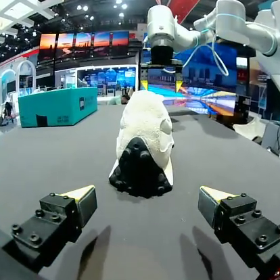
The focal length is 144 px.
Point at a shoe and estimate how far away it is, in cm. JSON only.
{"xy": [144, 140], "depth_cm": 15.3}
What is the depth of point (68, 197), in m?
0.07
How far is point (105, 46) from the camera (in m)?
4.63
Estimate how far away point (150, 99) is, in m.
0.16
